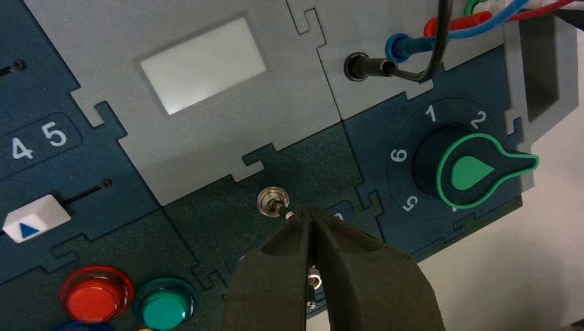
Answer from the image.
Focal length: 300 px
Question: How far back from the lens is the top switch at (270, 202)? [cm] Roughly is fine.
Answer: 16 cm

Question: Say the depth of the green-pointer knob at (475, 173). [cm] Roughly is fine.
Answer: 16 cm

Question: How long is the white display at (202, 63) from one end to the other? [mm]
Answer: 49 mm

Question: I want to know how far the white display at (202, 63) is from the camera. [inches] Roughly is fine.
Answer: 5 in

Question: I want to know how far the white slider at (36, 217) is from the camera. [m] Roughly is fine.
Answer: 0.12 m

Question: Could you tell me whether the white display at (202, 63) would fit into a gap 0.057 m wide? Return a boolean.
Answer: true

